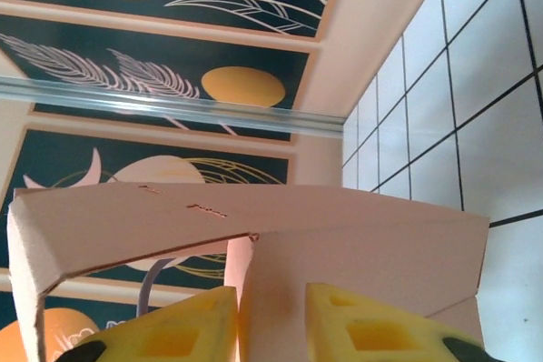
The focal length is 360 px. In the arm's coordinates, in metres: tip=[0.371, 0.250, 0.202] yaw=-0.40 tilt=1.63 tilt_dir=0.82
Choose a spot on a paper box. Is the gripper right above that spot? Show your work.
Paper box: at (407, 254)
Going straight down, the gripper lands at: (271, 303)
Error right in the picture ~ 0.005 m
Error up in the picture ~ 0.048 m
Picture right, in the arm's axes = (cos(yaw), sin(yaw)) = (cos(-0.40), sin(-0.40)) = (0.921, -0.389)
Picture up, in the arm's axes = (-sin(yaw), cos(yaw)) = (0.389, 0.921)
Move = error right * picture right + error up * picture up = 0.005 * (0.921, -0.389) + 0.048 * (0.389, 0.921) = (0.023, 0.042) m
New position = tip + move = (0.371, 0.250) + (0.023, 0.042) = (0.394, 0.292) m
Distance to move = sqrt(0.023**2 + 0.042**2) = 0.048 m
Lined up (within 0.02 m)? 0.048 >= 0.02, so no
